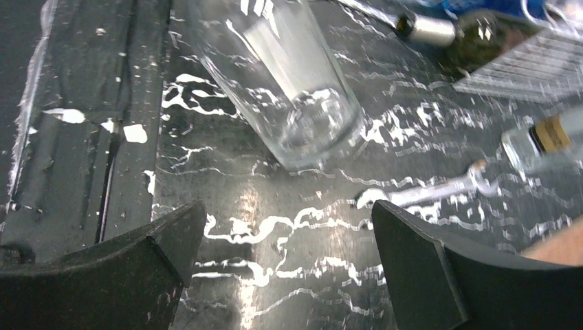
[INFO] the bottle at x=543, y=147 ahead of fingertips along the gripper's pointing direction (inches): 7
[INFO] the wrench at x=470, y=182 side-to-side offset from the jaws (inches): right 10
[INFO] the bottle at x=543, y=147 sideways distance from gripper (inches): right 13
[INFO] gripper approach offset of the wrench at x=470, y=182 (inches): 6
